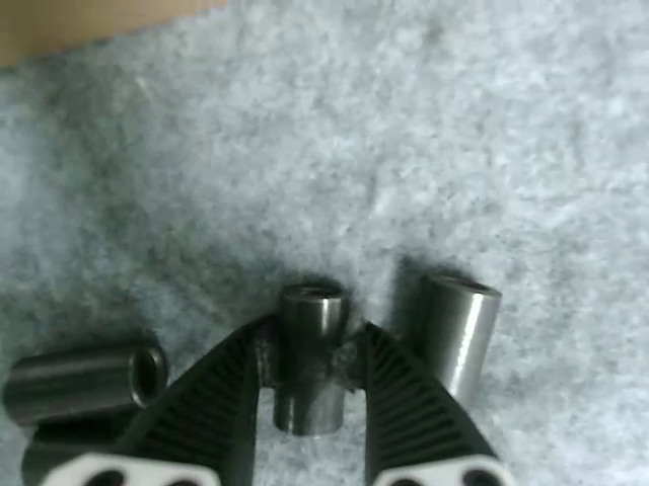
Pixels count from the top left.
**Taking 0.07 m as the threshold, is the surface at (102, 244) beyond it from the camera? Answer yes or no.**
Yes

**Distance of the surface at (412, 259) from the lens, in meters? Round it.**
0.11 m

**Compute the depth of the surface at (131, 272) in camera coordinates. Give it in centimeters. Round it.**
12 cm

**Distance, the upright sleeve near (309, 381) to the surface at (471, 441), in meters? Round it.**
0.04 m

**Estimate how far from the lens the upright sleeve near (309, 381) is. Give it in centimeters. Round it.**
10 cm

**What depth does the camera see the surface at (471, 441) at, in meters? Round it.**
0.08 m

